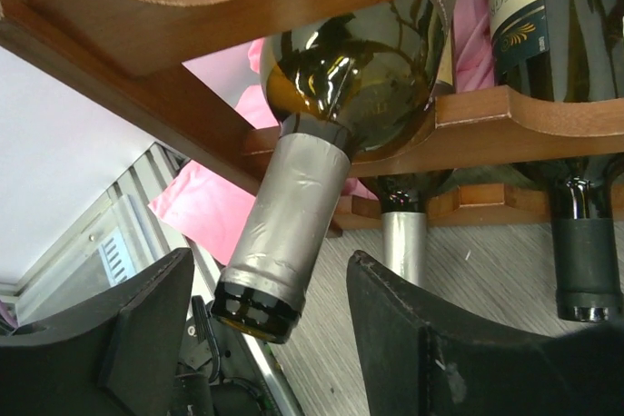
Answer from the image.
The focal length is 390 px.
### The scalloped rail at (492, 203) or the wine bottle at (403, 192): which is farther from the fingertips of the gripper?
scalloped rail

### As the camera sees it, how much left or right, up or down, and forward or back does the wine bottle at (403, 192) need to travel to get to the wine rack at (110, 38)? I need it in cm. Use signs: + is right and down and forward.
(-13, -4, -14)

